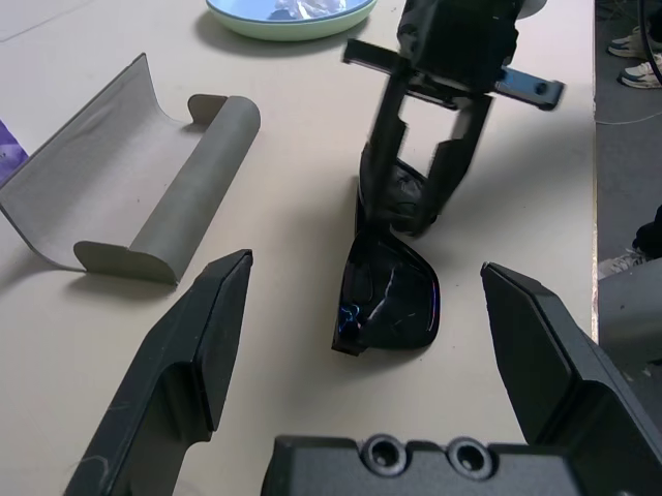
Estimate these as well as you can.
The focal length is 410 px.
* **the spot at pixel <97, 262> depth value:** 22.0 cm
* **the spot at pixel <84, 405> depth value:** 19.0 cm
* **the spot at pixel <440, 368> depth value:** 19.5 cm
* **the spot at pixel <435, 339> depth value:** 20.4 cm
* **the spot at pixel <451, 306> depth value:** 21.6 cm
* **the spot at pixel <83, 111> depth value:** 24.0 cm
